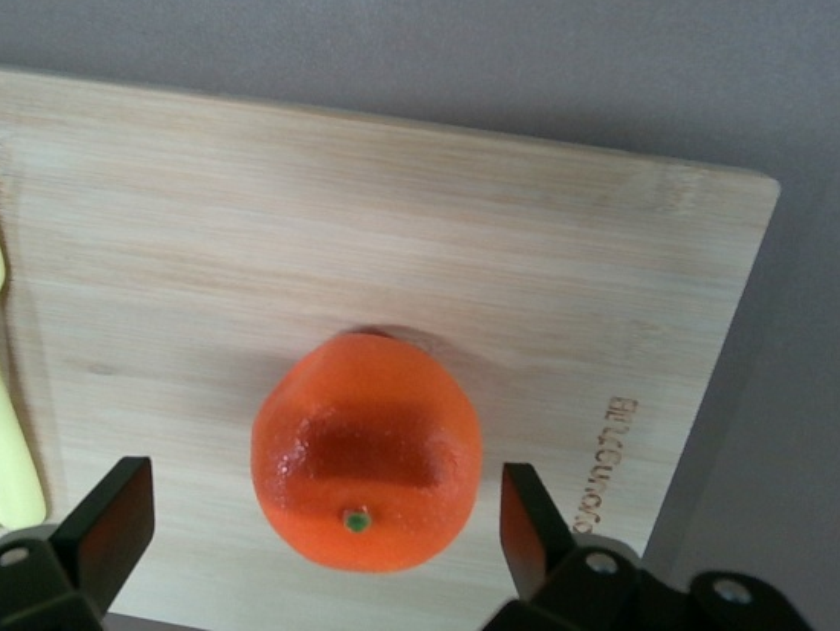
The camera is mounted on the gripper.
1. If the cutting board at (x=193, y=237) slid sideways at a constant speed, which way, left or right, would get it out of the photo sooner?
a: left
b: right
a
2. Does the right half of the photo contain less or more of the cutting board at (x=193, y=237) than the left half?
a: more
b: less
b
